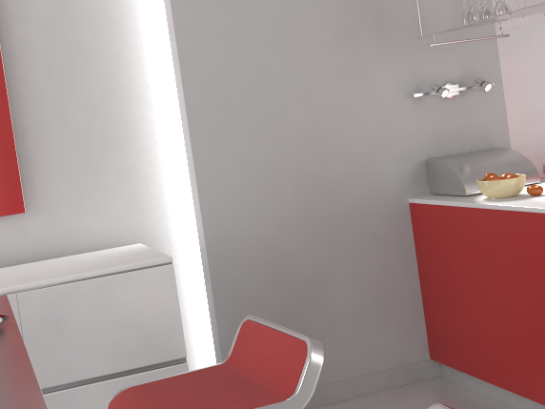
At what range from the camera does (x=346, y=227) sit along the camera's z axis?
4.04m

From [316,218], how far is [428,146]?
2.24 ft

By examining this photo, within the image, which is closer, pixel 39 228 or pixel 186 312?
pixel 39 228

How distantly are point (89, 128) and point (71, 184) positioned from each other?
0.27 m

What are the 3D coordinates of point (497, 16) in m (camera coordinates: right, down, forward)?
(0.89, -0.74, 3.39)

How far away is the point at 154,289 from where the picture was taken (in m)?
3.24

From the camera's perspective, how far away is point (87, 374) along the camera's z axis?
3.17m

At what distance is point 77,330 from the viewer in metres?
3.15

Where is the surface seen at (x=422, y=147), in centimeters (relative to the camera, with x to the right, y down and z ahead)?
(73, -28, 417)

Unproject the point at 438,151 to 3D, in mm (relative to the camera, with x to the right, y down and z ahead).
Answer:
(810, -263, 4199)

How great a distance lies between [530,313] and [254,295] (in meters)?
1.19

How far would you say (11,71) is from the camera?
3667mm

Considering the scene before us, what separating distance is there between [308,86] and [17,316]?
1.71 meters

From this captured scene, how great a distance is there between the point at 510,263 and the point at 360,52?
1224 mm

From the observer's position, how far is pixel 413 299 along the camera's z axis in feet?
13.7

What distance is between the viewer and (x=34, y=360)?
3095 millimetres

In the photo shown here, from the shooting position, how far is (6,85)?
3.60 m

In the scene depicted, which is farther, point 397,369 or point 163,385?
point 397,369

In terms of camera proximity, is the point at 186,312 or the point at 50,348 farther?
the point at 186,312

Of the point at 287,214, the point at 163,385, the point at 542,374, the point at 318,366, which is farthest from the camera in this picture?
the point at 287,214

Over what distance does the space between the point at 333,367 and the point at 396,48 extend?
61.1 inches

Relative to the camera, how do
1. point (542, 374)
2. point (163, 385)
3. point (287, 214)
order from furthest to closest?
1. point (287, 214)
2. point (542, 374)
3. point (163, 385)

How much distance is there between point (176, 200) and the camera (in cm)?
396
